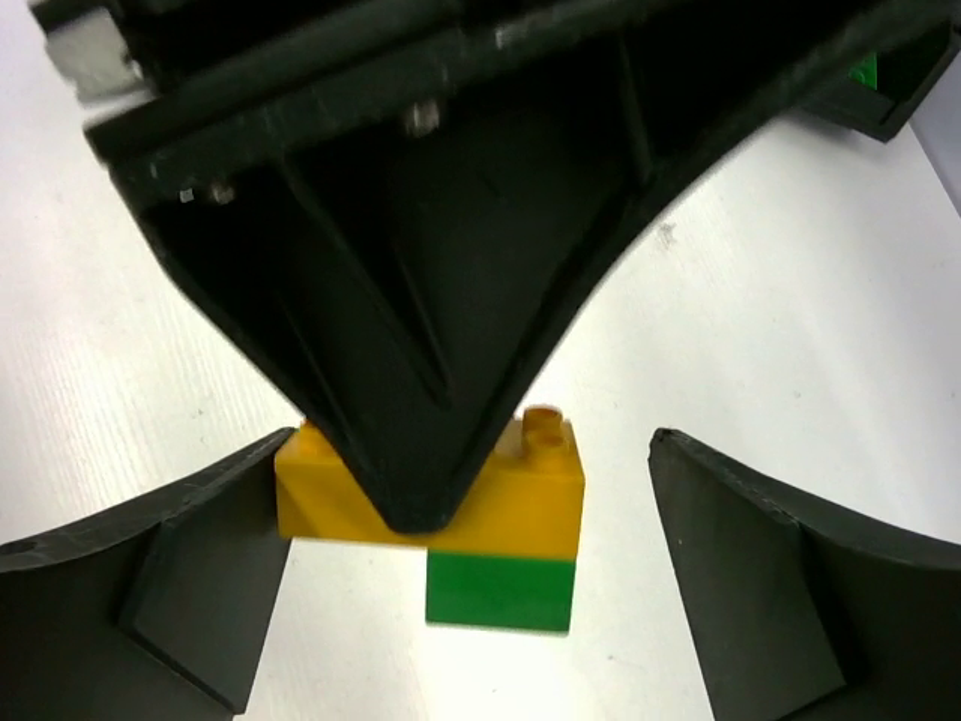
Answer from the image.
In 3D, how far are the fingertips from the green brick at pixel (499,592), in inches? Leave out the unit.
1.7
